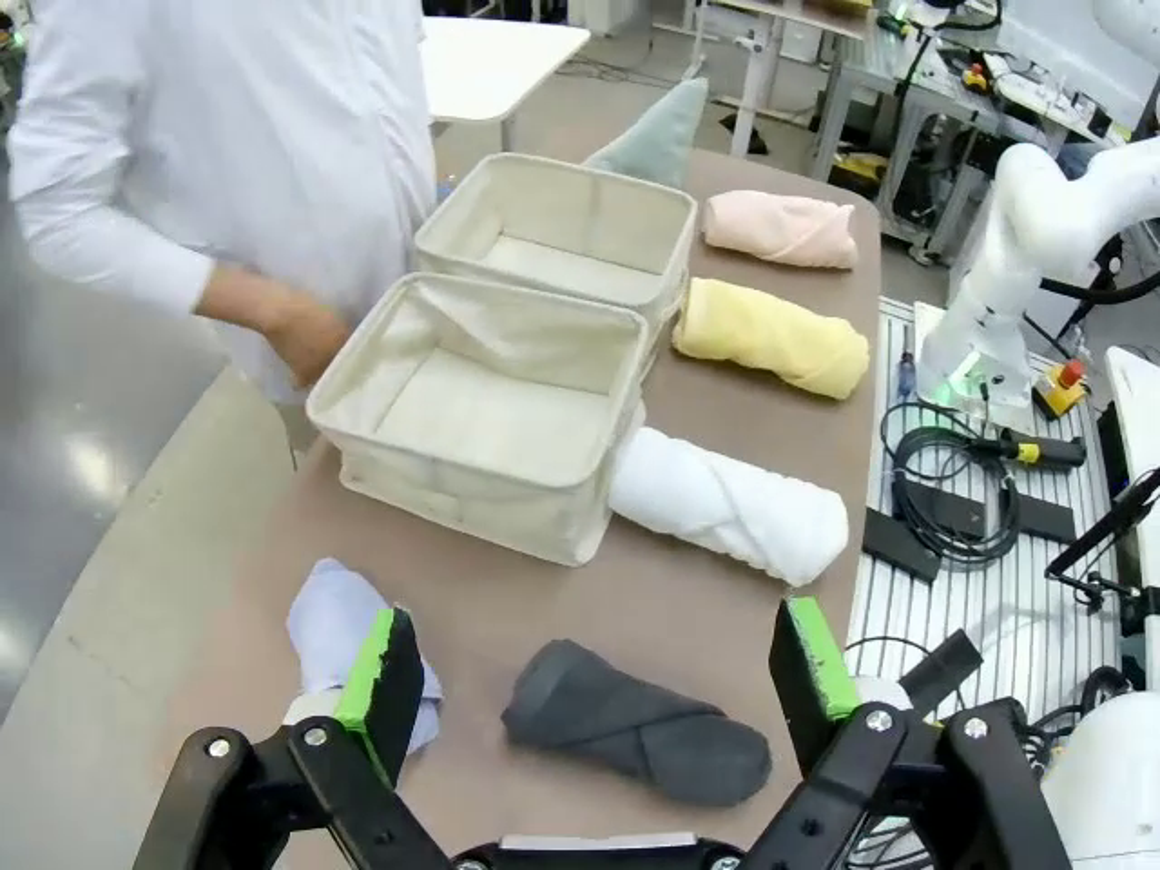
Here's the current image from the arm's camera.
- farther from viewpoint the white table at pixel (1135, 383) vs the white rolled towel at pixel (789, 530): The white table.
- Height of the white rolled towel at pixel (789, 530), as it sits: 3 inches.
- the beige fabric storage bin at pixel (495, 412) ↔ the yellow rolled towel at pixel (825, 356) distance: 15 inches.
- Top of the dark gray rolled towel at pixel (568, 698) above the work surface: 3 inches.
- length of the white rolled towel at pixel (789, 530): 9 inches.
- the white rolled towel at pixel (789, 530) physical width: 3 inches.
